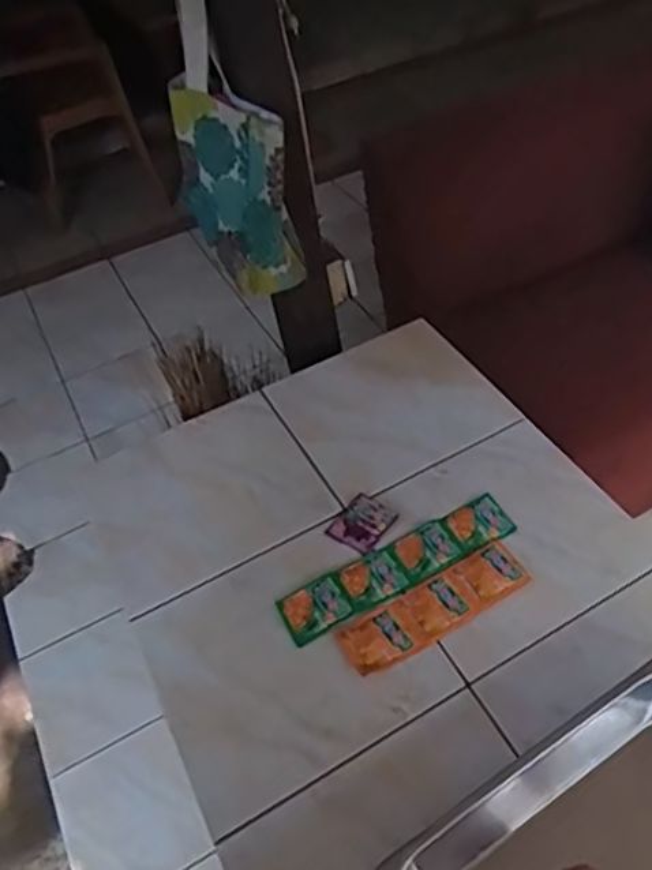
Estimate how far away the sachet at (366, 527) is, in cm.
100.2
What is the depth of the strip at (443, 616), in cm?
91.1
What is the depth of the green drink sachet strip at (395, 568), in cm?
95.4
